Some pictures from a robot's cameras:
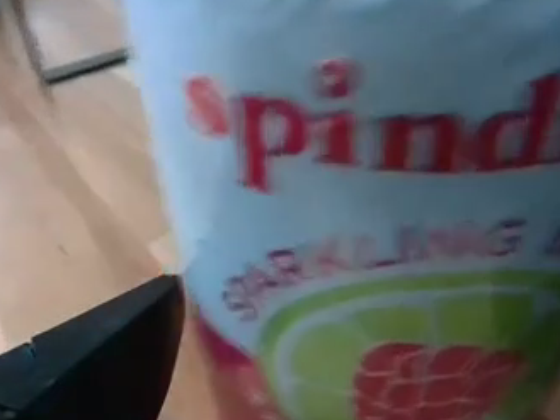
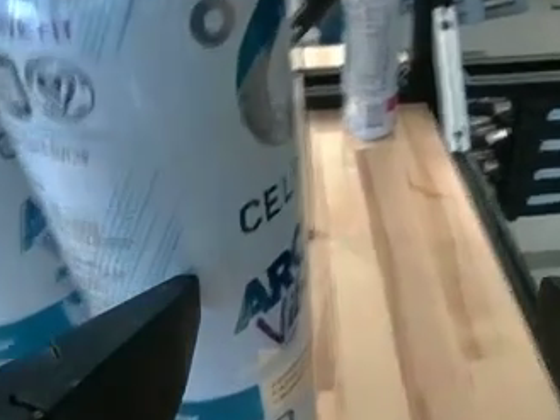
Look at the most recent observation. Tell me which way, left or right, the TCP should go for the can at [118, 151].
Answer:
left
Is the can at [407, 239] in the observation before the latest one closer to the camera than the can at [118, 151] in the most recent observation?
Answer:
Yes.
